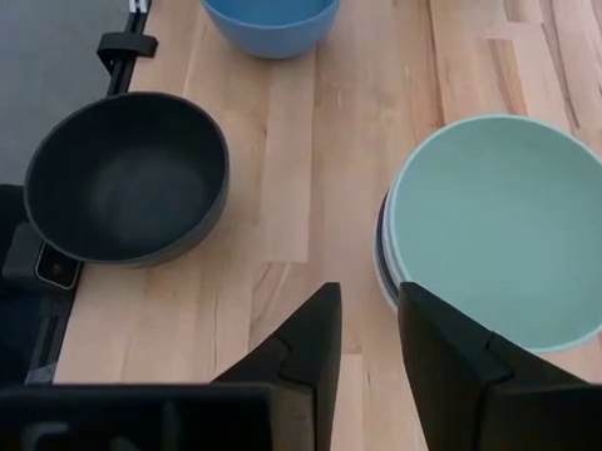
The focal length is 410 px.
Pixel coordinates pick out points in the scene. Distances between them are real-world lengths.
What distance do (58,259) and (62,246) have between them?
4.2 cm

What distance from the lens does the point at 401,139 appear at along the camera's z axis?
0.405m

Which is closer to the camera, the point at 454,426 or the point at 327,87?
the point at 454,426

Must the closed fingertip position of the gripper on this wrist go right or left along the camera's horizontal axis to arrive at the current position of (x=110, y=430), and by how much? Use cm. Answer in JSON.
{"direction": "left", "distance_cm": 3.7}

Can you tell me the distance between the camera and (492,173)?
273mm

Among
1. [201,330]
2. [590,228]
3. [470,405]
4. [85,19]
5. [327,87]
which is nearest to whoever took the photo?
[470,405]

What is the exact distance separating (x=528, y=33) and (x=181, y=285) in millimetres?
479

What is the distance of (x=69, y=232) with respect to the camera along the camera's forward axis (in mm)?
325

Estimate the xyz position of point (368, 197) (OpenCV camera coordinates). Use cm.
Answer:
(6.4, -2.7, 38.0)

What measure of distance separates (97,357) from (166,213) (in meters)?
0.127

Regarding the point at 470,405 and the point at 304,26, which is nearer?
the point at 470,405

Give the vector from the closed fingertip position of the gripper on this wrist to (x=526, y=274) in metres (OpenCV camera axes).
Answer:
(0.132, 0.014, 0.153)

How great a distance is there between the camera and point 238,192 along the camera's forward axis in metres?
0.387

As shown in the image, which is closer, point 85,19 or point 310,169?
point 310,169

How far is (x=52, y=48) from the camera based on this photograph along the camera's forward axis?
1.509 metres

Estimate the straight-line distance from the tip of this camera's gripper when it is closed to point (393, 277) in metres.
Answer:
0.142

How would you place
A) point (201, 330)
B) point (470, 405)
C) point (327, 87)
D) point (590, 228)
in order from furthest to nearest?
point (327, 87), point (201, 330), point (590, 228), point (470, 405)

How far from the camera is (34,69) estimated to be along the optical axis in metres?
1.473

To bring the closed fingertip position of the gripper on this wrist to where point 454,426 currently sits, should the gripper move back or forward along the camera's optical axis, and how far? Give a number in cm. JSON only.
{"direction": "back", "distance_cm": 3.8}

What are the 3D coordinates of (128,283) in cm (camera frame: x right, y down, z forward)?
(-14.5, 4.9, 35.7)

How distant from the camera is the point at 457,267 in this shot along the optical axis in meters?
0.261

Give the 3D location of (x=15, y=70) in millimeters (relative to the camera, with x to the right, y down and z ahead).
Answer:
(-969, -530, 1474)

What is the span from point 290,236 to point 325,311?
28.3cm

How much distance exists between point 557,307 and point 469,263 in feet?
0.192

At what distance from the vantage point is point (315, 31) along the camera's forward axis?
40.3 centimetres

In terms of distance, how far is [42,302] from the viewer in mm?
351
